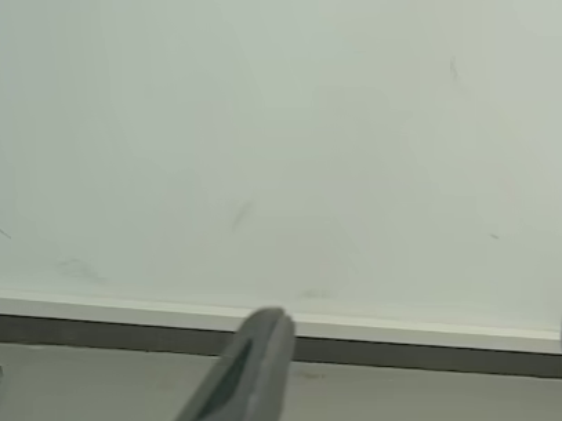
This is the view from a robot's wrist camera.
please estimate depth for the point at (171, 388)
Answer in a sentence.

The point at (171, 388) sits 79.3 cm from the camera.

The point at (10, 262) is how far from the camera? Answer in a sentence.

The range from the camera to the point at (10, 262) is 81.5 cm.

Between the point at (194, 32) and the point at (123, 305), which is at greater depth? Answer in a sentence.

Of the two, the point at (194, 32) and the point at (123, 305), the farther is the point at (123, 305).

